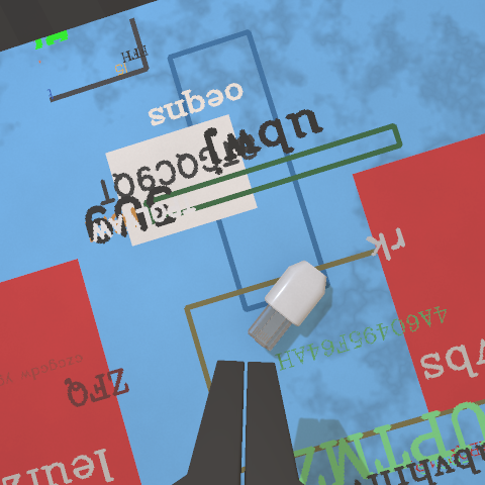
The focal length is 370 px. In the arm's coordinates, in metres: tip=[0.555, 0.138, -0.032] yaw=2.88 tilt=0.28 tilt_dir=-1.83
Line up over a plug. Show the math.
Plug: at (288, 303)
Where the gripper would land: (246, 341)
Gap right in the picture ≈ 0.016 m
Gap up in the picture ≈ 0.019 m
Picture right, in the arm's axes = (cos(yaw), sin(yaw)) = (cos(2.88), sin(2.88)) = (-0.966, 0.259)
Picture up, in the arm's axes = (-sin(yaw), cos(yaw)) = (-0.259, -0.966)
Move = gap right × picture right + gap up × picture up = 0.016 × (-0.966, 0.259) + 0.019 × (-0.259, -0.966) = (-0.020, -0.014) m
Goal = tip + move = (0.555, 0.138) + (-0.020, -0.014) = (0.535, 0.124) m
Length of the move = √((-0.020)² + (-0.014)²) = 0.024 m
Lined up to begin with (within 0.02 m)? 0.024 ≥ 0.02, so no
